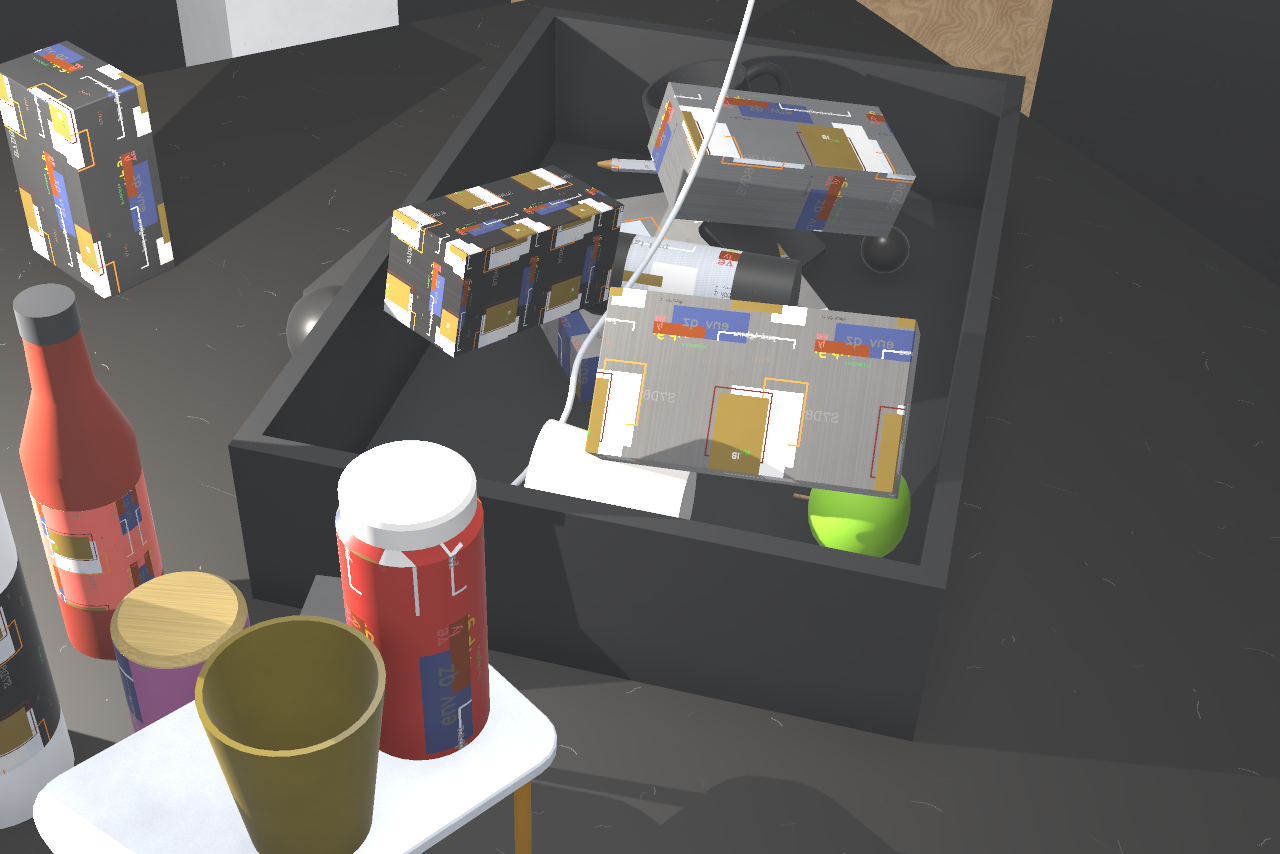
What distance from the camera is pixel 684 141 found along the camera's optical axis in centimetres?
115.7

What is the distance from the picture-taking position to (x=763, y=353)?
3.032 ft

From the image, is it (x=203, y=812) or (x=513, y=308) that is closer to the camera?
(x=203, y=812)

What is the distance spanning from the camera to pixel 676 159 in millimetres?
1170

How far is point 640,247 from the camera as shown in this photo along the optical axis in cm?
111.5

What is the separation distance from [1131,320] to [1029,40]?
3.754 feet

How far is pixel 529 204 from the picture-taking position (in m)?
1.039

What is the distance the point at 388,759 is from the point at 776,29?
3.443 ft

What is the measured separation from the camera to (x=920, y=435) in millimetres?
1123

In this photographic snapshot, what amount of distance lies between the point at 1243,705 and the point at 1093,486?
19.7cm

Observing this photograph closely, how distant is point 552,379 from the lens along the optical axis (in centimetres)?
115.8

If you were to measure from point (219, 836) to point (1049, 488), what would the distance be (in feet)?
1.981

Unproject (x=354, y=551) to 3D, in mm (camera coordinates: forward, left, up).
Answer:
(683, 120, -52)

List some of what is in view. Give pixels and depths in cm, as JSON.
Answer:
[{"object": "ball", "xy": [885, 251], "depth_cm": 125.4}, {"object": "box", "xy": [86, 167], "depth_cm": 115.3}]

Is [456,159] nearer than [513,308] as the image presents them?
No

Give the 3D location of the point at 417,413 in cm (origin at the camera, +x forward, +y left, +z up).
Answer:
(112.3, 15.3, 0.9)

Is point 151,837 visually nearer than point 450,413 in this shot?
Yes

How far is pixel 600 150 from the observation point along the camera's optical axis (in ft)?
4.638
